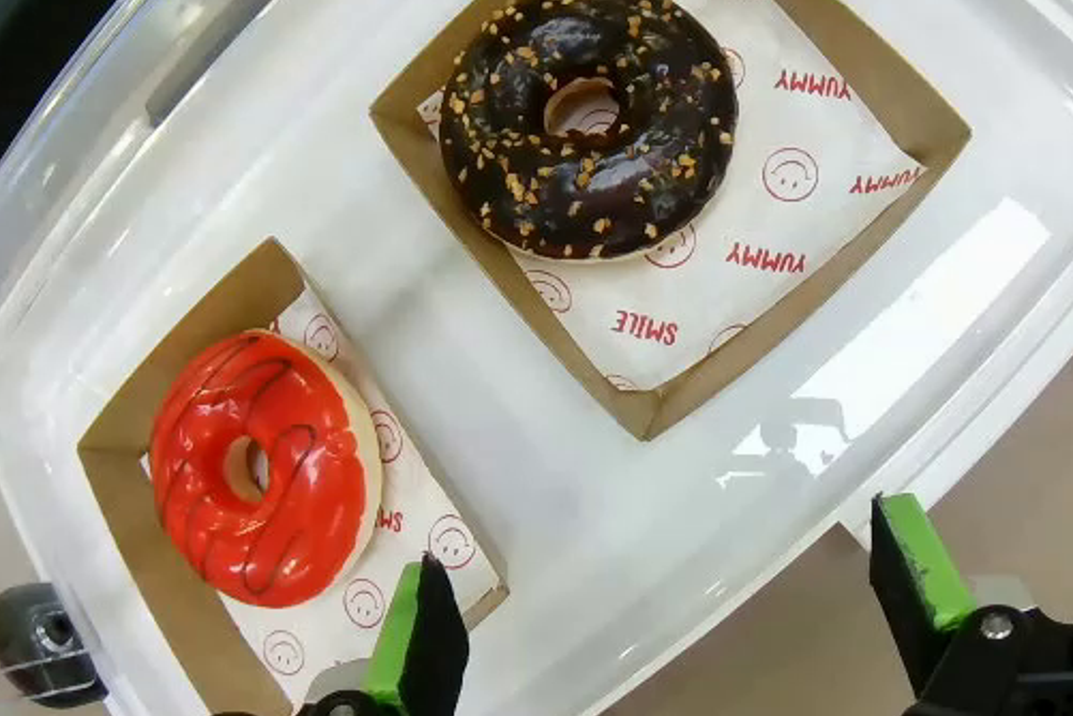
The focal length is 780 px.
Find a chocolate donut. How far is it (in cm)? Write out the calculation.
Position in the image: (555, 194)
Endpoints: (442, 121), (735, 121)
Size in pixels = 735 - 442 = 293 px
Real size ≈ 8.8 cm
Depth = focal length × real size / size in pixels = 780 × 8.8 / 293 = 23.4 cm
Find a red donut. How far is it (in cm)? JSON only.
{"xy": [270, 547], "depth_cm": 23.2}
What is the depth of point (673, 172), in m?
0.22
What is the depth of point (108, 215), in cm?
29.5
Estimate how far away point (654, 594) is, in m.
0.23
